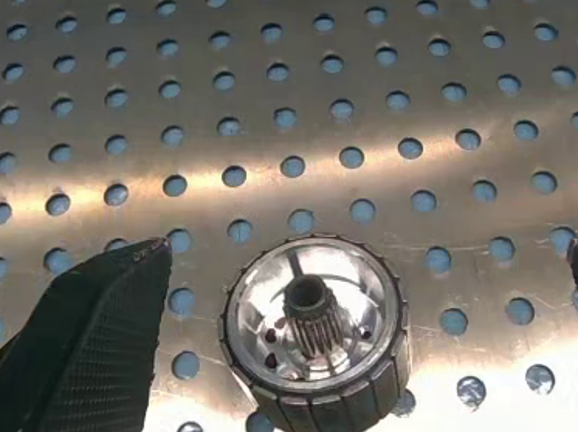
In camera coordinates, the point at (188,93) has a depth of 22.3cm.
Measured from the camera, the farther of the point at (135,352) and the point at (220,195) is the point at (220,195).
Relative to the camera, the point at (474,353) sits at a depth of 17.5cm.
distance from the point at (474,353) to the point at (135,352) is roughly 11.7cm
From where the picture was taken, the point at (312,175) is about 20.4cm away.
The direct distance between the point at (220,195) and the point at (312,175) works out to 3.1cm.
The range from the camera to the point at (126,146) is 21.7cm.
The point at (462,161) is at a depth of 20.0cm.
